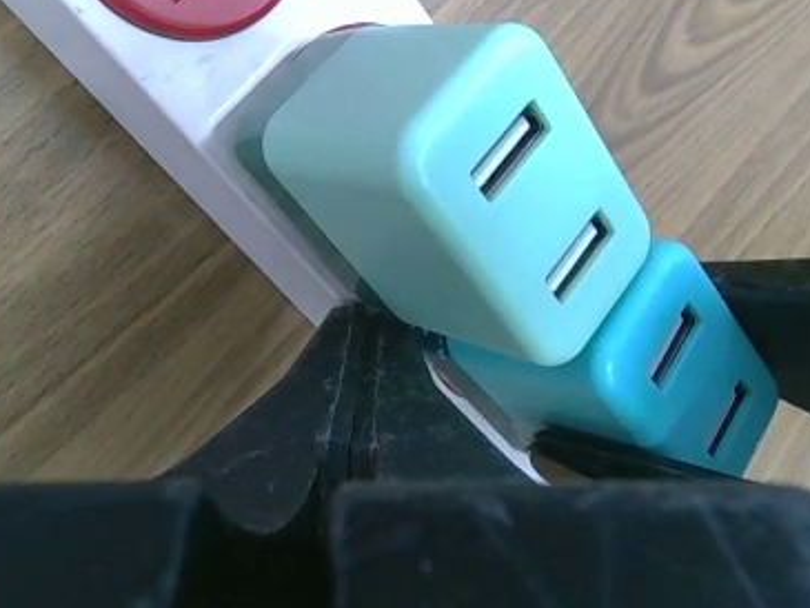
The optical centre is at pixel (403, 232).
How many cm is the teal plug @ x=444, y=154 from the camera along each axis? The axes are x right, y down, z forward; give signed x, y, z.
(0.4, -0.8, 9.3)
